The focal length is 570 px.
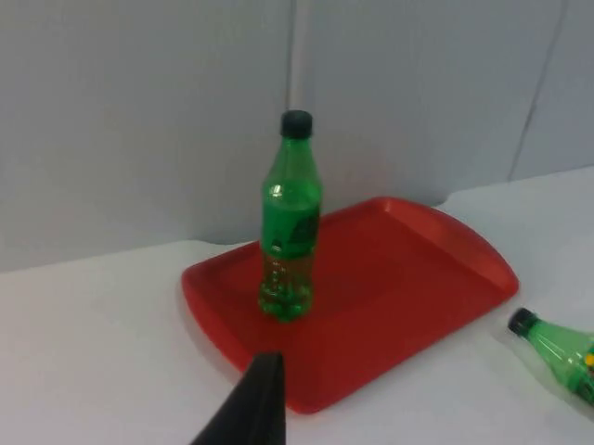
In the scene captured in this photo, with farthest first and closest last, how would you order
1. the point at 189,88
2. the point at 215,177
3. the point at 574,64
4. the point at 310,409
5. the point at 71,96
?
the point at 574,64, the point at 215,177, the point at 189,88, the point at 71,96, the point at 310,409

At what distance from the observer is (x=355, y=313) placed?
65.7 centimetres

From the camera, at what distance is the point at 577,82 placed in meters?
0.871

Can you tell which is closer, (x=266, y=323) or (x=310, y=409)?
(x=310, y=409)

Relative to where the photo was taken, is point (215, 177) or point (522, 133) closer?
point (215, 177)

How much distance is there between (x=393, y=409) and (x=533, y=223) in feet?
1.415

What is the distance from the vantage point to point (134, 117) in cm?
62.9

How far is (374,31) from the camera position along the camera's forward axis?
680 mm

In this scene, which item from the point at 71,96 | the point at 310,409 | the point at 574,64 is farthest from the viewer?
the point at 574,64

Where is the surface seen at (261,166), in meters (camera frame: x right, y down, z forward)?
(-0.051, -0.086, 0.734)

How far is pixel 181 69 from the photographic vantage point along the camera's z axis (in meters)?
0.617

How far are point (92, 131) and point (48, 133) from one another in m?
0.043

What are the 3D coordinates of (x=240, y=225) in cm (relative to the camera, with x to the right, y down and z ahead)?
(-8.2, -0.9, 77.8)

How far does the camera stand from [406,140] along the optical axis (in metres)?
0.804

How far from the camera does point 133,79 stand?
1.981 feet

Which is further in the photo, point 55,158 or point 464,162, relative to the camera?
point 464,162

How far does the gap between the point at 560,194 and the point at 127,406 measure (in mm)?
735

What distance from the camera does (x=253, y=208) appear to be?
0.769 meters

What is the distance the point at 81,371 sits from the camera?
0.570 meters

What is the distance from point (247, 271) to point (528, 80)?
491 mm

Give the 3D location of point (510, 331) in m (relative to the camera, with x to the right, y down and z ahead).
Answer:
(0.241, 0.113, 0.656)

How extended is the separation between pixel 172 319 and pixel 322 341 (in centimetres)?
16.9

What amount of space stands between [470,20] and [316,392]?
49.7 cm
